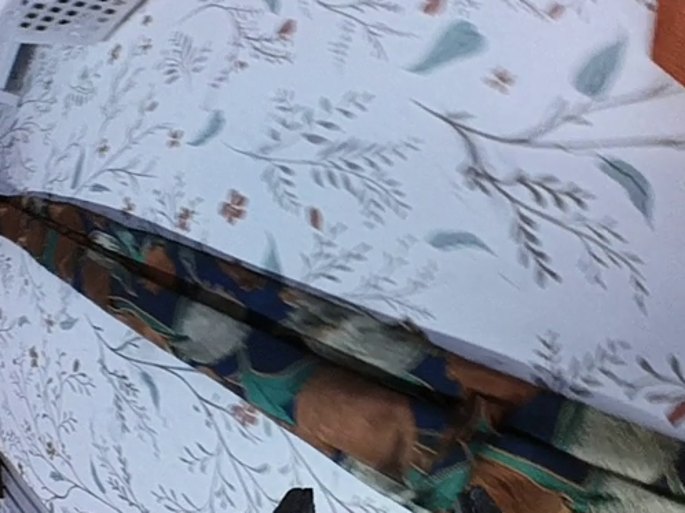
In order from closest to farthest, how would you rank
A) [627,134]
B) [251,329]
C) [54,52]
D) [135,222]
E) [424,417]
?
[627,134]
[424,417]
[251,329]
[135,222]
[54,52]

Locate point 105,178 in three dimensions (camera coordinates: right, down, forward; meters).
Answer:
(-0.160, -0.053, 0.287)

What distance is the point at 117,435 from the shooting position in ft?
0.848

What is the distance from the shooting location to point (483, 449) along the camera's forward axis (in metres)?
0.146

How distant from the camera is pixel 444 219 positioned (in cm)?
16.7

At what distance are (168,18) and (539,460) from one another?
32.3 centimetres

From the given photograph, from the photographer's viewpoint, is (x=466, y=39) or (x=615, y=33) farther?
(x=466, y=39)

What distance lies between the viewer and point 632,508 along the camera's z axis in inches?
4.63

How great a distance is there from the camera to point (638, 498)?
0.117 metres

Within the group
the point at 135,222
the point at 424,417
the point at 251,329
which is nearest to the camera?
the point at 424,417

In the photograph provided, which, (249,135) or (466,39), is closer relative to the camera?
(466,39)

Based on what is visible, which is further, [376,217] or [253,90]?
[253,90]

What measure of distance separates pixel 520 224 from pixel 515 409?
63 mm

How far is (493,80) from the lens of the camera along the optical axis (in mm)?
162

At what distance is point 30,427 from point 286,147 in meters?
0.342

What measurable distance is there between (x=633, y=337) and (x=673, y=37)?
97mm

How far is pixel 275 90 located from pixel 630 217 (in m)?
0.165

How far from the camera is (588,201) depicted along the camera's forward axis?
0.141 meters

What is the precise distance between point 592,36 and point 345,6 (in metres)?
0.113

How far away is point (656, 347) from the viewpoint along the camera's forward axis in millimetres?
125

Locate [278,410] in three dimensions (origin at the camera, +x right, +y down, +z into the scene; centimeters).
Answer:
(-2.8, 6.6, 19.4)

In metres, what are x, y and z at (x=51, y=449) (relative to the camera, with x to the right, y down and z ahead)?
(-0.239, 0.153, 0.311)

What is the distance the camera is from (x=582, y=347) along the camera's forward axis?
13.8 cm
